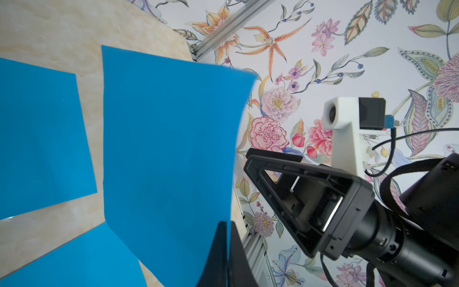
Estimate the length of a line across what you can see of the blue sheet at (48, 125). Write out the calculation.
Physical span ≈ 19.0 cm
Endpoints: (48, 69), (48, 206)
Apparent span = 206 - 69 = 137 px
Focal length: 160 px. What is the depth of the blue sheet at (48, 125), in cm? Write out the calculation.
Depth = focal length × physical span / apparent span = 160 × 19.0 / 137 = 22.2 cm
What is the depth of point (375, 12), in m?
0.43
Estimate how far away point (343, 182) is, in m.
0.12
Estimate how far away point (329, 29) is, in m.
0.48
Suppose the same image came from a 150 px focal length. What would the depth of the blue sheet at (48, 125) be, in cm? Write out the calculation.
Depth = focal length × physical span / apparent span = 150 × 19.0 / 137 = 20.8 cm
